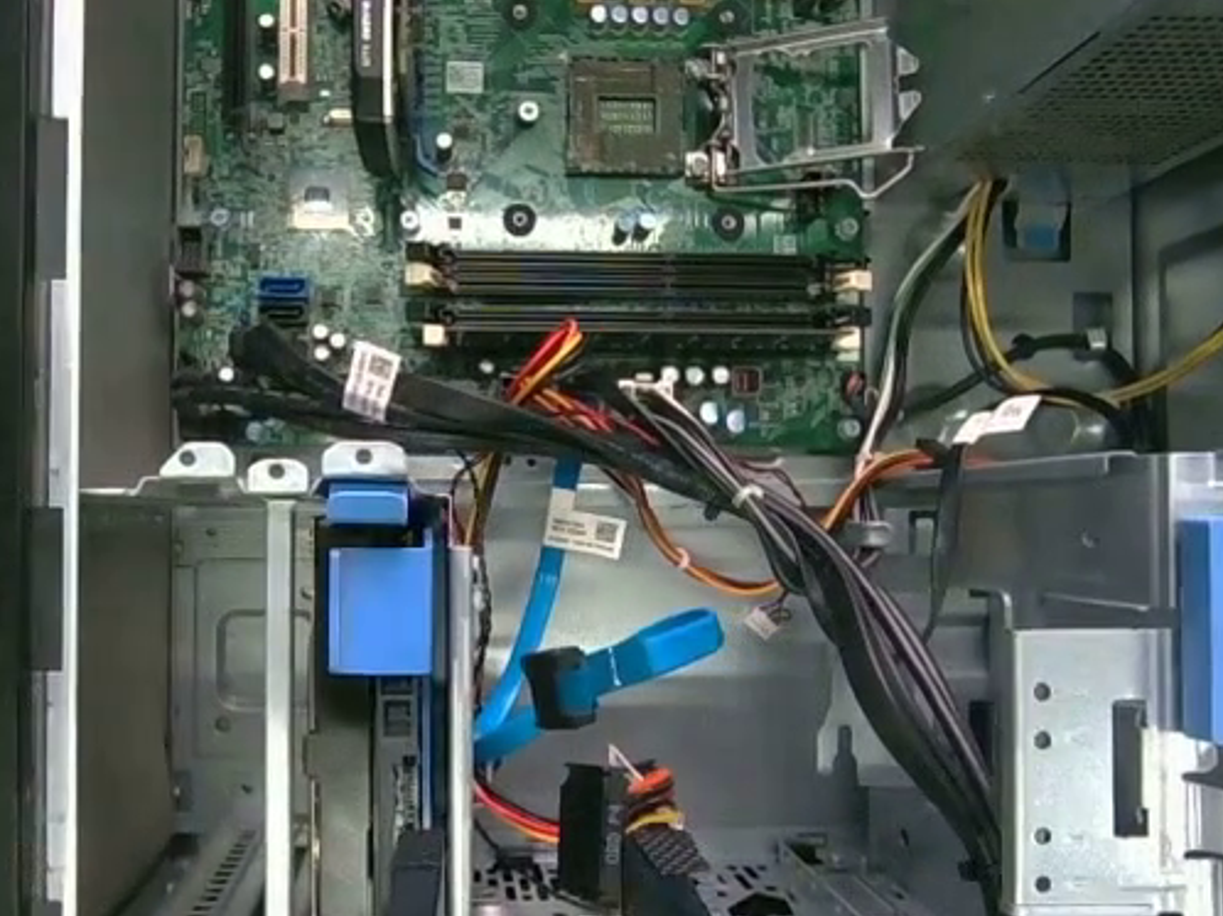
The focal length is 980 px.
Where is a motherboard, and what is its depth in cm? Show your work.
Pixel: (477, 121)
Opposite edges: (179, 154), (859, 176)
Span in pixels = √((859 − 179)² + (176 − 154)²) = 680 px
Real span ≈ 23.9 cm
Depth = focal length × real span / span in pixels = 980 × 23.9 / 680 = 34.4 cm
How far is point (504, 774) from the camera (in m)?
0.36
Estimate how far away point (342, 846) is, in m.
0.20
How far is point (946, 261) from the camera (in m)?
0.36
